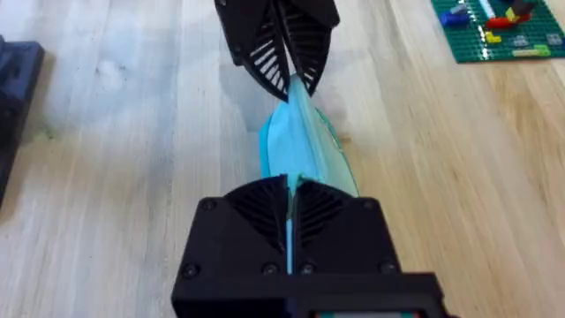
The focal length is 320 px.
Q1. pixel (240, 292) vs pixel (45, 246), which is further away
A1. Pixel (45, 246), I'd say.

Q2. Give me the depth of pixel (365, 48).
A2. It's about 398 mm away.

Q3. Along the viewing direction, how far away is pixel (215, 106)?
A3. About 350 mm.

Q4. Pixel (251, 49) is how far from the camera?
A4. Roughly 243 mm from the viewpoint.

